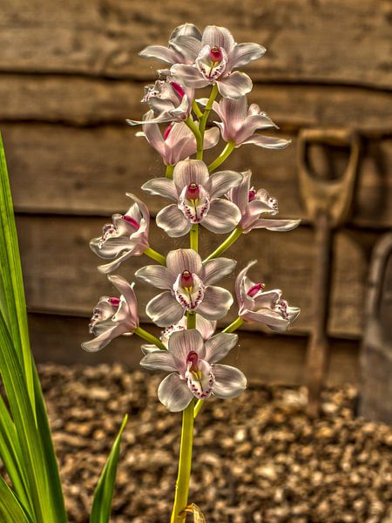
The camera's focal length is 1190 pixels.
Q1. the white orchid flower at column 195, row 369, width
Measure in millimeters. Leave out the unit.
A1. 79

Q2. I'm about to grab the green stem at column 184, row 465. How wide is it (millimeters)? Leave out the unit.
A2. 10

Q3. Checking: how far is the green stem at column 184, row 465 from my camera right now (millimeters)? Leave out the unit.
A3. 1011

Q4. Let me know the depth of the orchid plant. Measure in millimeters. Leave out the unit.
A4. 940

